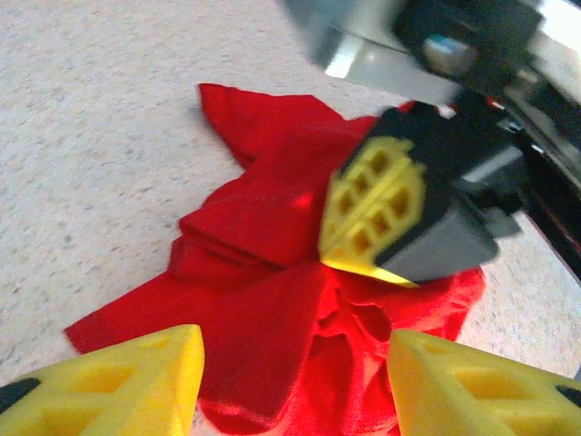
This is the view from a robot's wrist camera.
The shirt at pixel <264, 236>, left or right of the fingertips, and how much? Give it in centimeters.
Left: 1.5 centimeters.
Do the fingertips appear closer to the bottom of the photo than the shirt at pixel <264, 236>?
Yes.
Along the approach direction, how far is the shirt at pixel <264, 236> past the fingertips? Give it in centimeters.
7.8 centimeters.
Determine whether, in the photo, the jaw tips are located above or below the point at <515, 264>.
Below.
